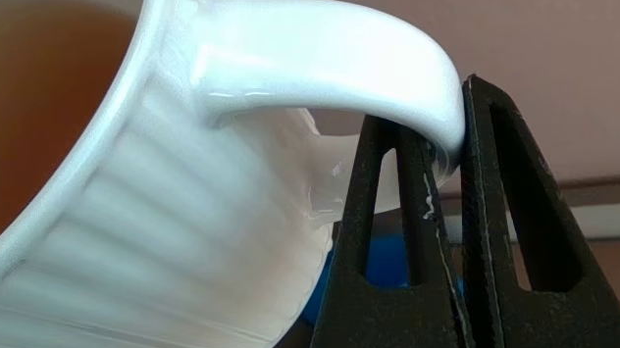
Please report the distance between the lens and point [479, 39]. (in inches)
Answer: 14.8
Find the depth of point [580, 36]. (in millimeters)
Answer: 339
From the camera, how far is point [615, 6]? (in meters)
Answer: 0.309
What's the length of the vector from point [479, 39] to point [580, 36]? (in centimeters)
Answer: 6.2
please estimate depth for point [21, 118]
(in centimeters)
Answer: 15.2
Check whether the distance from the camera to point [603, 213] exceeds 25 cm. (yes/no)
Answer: Yes
